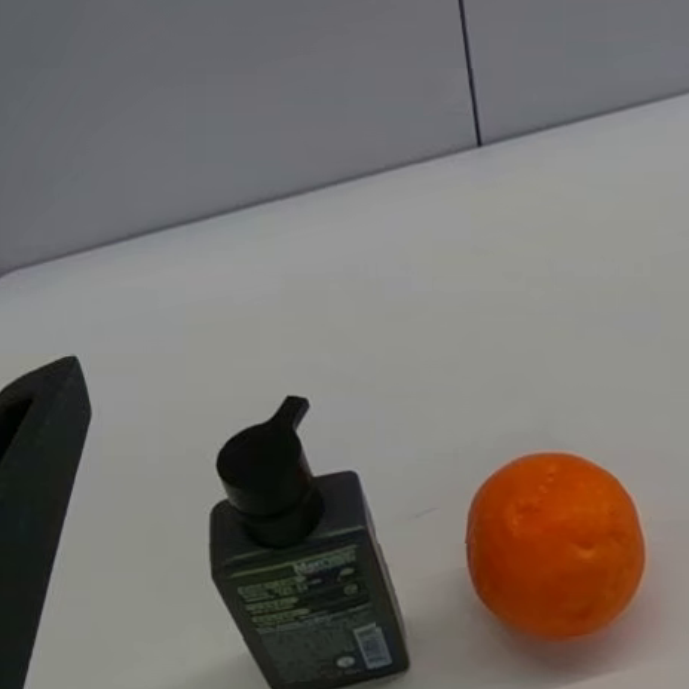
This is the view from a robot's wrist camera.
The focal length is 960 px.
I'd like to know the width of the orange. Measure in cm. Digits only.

7.3

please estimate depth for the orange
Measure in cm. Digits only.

38.2

